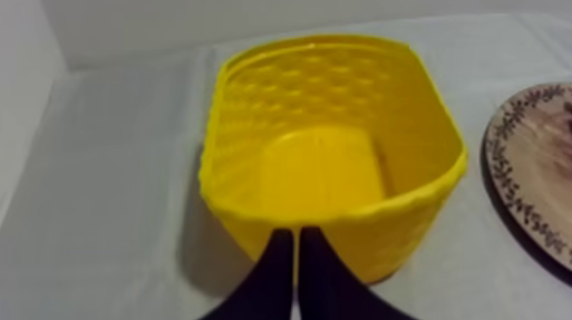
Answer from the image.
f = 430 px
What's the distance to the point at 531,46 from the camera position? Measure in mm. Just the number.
585
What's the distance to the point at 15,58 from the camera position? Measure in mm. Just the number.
510
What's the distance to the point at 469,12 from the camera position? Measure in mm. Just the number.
673
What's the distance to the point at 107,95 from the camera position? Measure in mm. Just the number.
607
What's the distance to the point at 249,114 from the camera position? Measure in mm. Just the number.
444
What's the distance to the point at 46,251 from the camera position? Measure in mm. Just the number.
404
